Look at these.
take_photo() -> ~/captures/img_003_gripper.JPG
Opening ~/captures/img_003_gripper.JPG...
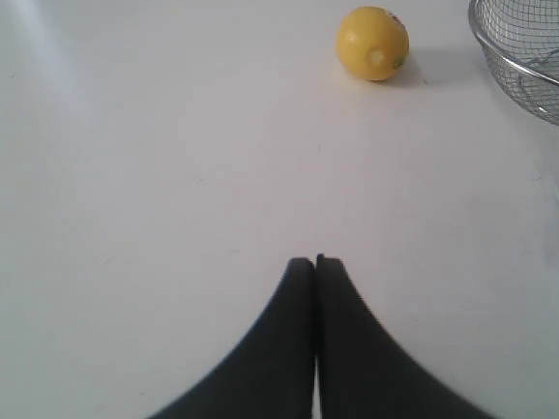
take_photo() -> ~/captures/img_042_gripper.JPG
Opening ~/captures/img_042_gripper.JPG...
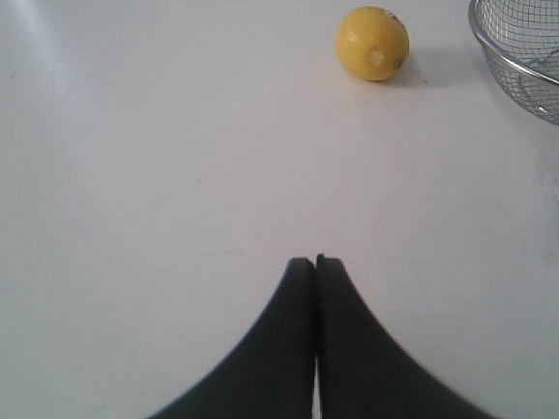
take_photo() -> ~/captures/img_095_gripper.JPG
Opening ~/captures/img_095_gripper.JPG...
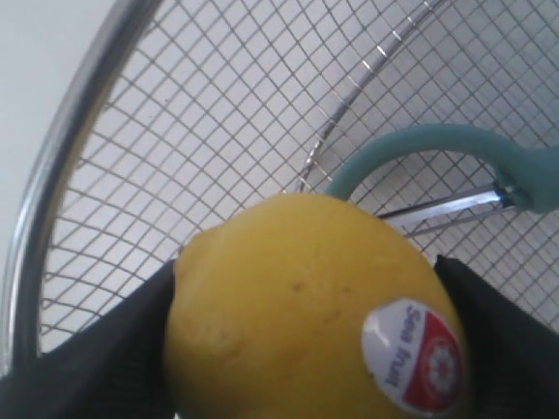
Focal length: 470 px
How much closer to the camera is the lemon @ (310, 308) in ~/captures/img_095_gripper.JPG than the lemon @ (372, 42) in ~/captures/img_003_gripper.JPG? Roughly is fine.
285 mm
